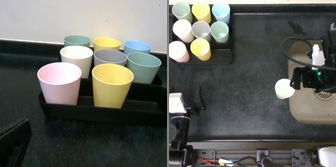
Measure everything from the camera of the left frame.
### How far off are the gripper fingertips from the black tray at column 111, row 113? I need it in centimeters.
roughly 18.4 cm

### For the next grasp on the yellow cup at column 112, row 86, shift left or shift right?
Right.

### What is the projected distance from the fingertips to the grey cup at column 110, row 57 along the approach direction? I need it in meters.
0.300 m along the approach axis.

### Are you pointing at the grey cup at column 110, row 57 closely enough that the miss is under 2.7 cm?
No

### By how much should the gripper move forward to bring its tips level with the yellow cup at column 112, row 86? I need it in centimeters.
15.4 cm ahead.

